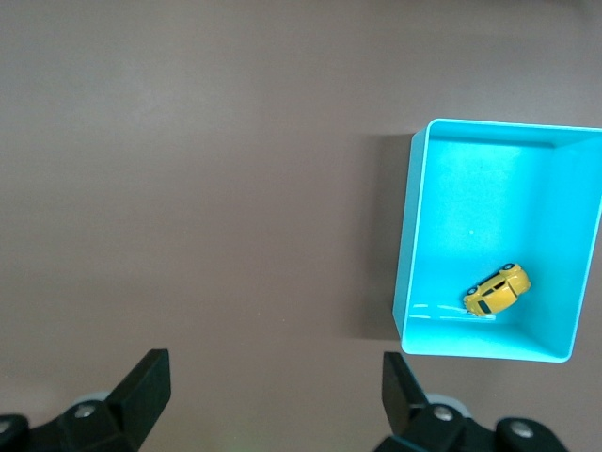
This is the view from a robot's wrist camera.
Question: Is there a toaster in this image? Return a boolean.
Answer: False

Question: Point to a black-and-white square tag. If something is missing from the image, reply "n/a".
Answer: n/a

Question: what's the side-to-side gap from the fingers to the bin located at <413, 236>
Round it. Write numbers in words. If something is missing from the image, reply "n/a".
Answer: Right by six inches.

